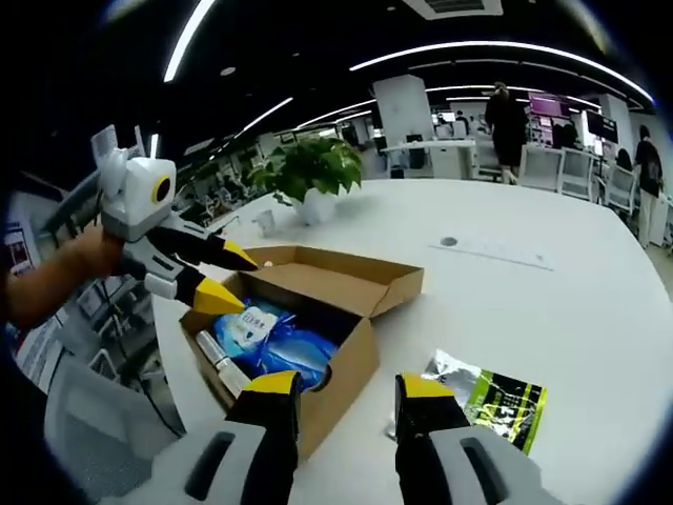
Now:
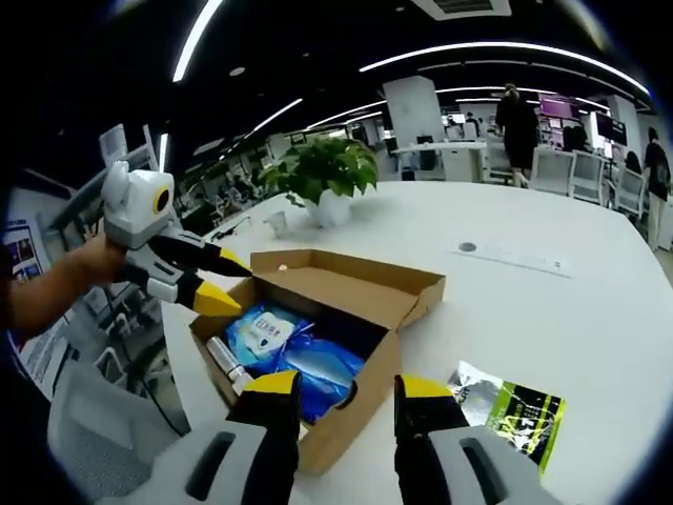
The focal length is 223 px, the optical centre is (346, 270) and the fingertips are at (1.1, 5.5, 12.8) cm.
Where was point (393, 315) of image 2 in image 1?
[367, 303]
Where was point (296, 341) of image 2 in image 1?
[279, 331]
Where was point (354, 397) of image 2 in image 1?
[329, 381]
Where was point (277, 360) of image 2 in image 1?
[260, 350]
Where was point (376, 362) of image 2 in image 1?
[351, 348]
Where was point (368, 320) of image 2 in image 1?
[345, 309]
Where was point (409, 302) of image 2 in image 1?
[381, 291]
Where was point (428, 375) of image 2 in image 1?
[410, 365]
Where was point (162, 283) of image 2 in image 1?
[160, 279]
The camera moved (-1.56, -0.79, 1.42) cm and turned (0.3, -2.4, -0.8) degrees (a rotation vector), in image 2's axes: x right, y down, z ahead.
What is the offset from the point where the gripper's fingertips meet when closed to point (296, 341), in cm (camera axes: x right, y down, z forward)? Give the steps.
In image 1: (279, 331)
Lens distortion: small
Without the rotation = (279, 331) rotated by (-0.3, 2.4, 0.8) degrees = (288, 331)
Parallax in y = 331 − 341 = -10 px
Pixels from centre = 331 − 270 = 61 px
Depth = (focal length × move down − pixels from centre × move ahead) / parallax = (223 × (-0.79) − 61 × 1.42) / (-10) = (-176.17 − 86.62) / (-10) = -262.79 / (-10) = 26.3 cm
Right of the camera ≈ -6.2 cm
Down from the camera ≈ 8.8 cm
Offset = (right, down, depth) − fingertips = (-6.2, 8.8, 26.3) − (1.1, 5.5, 12.8) = (-7.3, 3.3, 13.5) cm
Would closing now pinch that exact spot? no
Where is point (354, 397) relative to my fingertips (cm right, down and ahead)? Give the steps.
In image 1: (329, 381)
Lens distortion: too large to triangulate
Estimated depth ≈ 16.6 cm
Right of the camera ≈ 0.7 cm
Down from the camera ≈ 10.7 cm
Offset = (right, down, depth) − fingertips = (0.7, 10.7, 16.6) − (1.1, 5.5, 12.8) = (-0.4, 5.2, 3.8) cm
Would closing now pinch that exact spot? no
